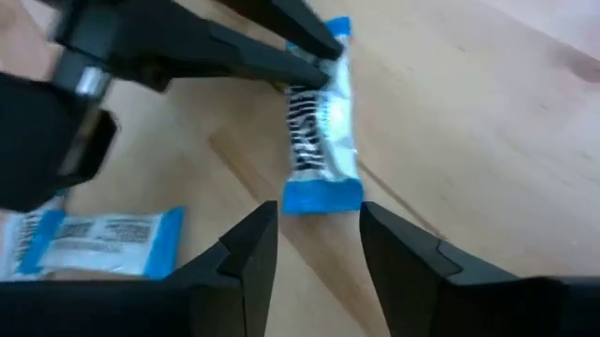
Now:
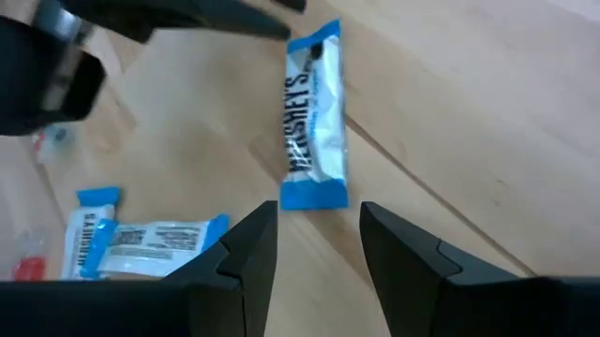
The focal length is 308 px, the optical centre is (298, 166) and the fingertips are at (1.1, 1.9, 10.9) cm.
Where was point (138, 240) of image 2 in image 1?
[85, 233]
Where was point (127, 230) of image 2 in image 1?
[75, 223]
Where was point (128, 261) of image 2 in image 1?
[74, 255]
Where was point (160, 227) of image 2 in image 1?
[110, 220]
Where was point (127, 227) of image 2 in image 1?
[75, 220]
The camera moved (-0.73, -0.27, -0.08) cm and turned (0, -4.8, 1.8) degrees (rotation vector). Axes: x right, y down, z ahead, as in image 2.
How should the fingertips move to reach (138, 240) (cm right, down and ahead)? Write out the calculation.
Same point in image 1: (85, 233)
Lens distortion: small
Corrected for the turn = (85, 233) rotated by (0, 4.8, -1.8) degrees = (123, 235)
Shift in x = 123 - 138 = -15 px
Pixels from centre = 123 - 298 = -175 px
Depth = (focal length * move right - pixels from centre * move ahead) / shift = (308 * (-0.73) - (-175) * (-0.08)) / (-15) = (-224.84 - 14) / (-15) = -238.84 / (-15) = 15.9 cm
Right of the camera ~ -8.4 cm
Down from the camera ~ 3.9 cm
From the fingertips = (right, down, depth) - fingertips = (-8.4, 3.9, 15.9) - (1.1, 1.9, 10.9) = (-9.5, 2.0, 5.0) cm
Between the fingers? no
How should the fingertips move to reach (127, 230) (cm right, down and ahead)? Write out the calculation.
Same point in image 1: (75, 223)
Lens distortion: small, but the point shifts too little to triangulate reliably
Depth ~ 16.9 cm
Right of the camera = (x - centre x) * depth / focal length = (127 - 298) * 16.9 / 308 = -9.4 cm
Down from the camera = (y - centre y) * depth / focal length = (230 - 166) * 16.9 / 308 = 3.5 cm
From the fingertips = (right, down, depth) - fingertips = (-9.4, 3.5, 16.9) - (1.1, 1.9, 10.9) = (-10.5, 1.6, 6.0) cm
Between the fingers? no
